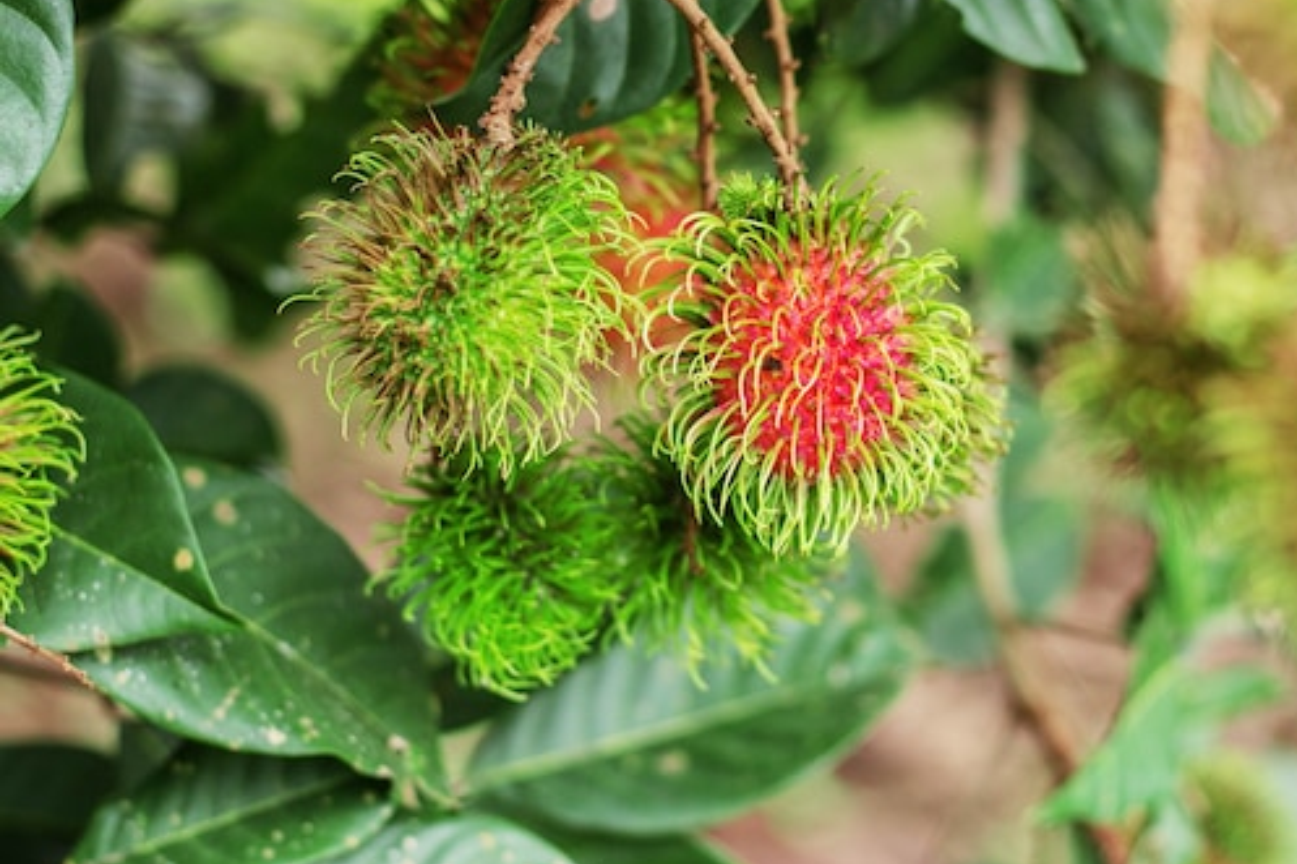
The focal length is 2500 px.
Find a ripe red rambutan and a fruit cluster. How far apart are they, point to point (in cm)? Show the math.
Ripe red rambutan: at (818, 369), depth ≈ 38.1 cm
Fruit cluster: at (721, 374), depth ≈ 38.1 cm
Difference across the image ≈ 1.5 cm
Depth difference = 38.1 − 38.1 = 0.0 cm
Distance = √(difference across the image² + depth difference²) = √(1.5² + 0.0²) = 1.5 cm
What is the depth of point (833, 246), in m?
0.386
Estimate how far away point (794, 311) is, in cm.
37.9
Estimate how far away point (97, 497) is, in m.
0.401
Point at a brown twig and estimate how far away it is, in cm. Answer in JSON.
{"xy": [698, 82], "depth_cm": 39.4}
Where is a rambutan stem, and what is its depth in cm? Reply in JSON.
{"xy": [718, 43], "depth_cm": 37.0}
